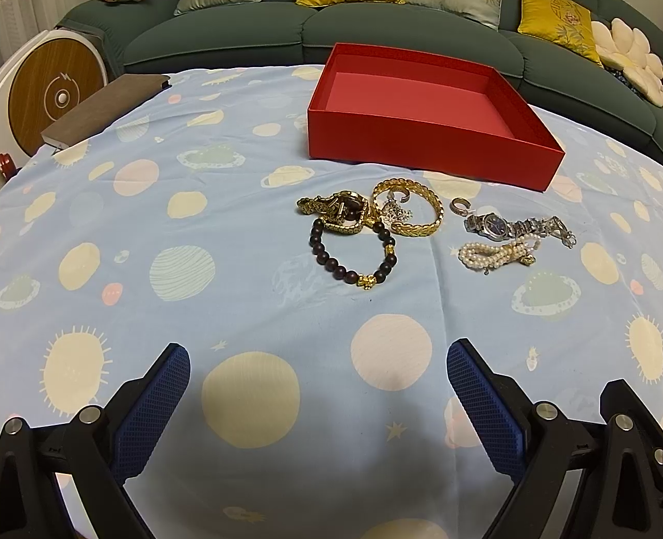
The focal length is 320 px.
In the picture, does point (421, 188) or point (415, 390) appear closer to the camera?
point (415, 390)

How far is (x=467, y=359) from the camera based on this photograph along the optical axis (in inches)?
3.81

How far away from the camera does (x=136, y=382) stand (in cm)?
7.9

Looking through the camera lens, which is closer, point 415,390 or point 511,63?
point 415,390

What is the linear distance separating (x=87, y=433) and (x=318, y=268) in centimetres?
16.8

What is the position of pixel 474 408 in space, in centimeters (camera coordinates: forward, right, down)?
(8.9, 4.6, 4.5)

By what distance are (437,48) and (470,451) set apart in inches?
38.68

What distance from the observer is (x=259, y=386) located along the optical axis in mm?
162

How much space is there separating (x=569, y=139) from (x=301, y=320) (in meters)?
0.456

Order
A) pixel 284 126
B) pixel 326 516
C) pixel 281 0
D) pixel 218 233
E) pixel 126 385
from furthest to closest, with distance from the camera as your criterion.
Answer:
pixel 281 0 > pixel 284 126 > pixel 218 233 > pixel 326 516 > pixel 126 385

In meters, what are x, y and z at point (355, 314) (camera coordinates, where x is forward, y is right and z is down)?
(0.190, 0.014, 0.027)

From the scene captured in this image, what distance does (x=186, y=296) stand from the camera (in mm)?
193

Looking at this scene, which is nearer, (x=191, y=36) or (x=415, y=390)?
(x=415, y=390)

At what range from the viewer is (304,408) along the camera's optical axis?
6.16 inches

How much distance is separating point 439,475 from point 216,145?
1.089 feet

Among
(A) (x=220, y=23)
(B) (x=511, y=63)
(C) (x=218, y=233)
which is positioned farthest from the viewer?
(A) (x=220, y=23)

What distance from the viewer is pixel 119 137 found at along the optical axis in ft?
1.028

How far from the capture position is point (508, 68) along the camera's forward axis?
731 mm

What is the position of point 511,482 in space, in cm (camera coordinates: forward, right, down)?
(12.7, 10.0, 11.8)

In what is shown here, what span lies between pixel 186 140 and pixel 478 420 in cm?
35.2

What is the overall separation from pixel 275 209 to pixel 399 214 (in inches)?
3.75

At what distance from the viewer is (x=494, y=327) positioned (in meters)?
0.185

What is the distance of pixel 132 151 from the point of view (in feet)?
0.971
